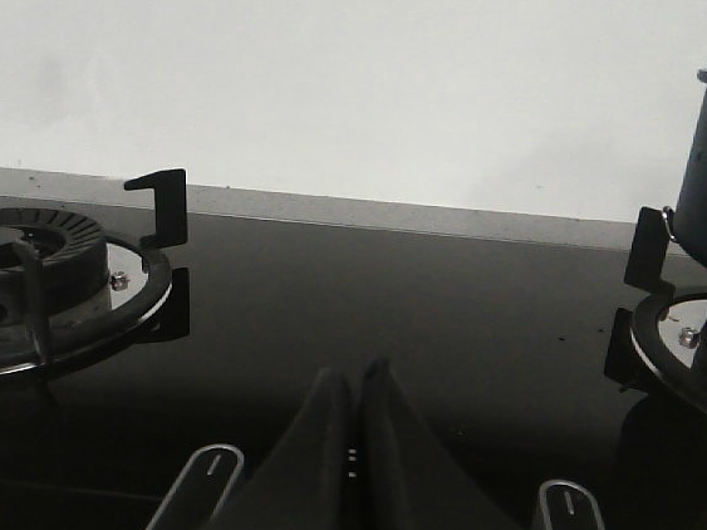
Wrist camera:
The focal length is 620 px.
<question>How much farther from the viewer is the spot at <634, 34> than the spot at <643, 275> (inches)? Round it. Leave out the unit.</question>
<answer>5</answer>
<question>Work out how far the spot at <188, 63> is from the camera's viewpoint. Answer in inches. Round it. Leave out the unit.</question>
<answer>21</answer>
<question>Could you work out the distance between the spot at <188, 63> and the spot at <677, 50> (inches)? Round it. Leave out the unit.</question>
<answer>16</answer>
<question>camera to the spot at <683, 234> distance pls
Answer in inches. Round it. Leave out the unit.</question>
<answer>12</answer>
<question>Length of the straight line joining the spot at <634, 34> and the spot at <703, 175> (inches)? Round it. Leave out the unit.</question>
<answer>11</answer>
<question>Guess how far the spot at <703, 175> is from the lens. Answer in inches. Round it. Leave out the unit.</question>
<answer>11</answer>
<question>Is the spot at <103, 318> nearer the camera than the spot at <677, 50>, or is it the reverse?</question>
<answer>spot at <103, 318></answer>
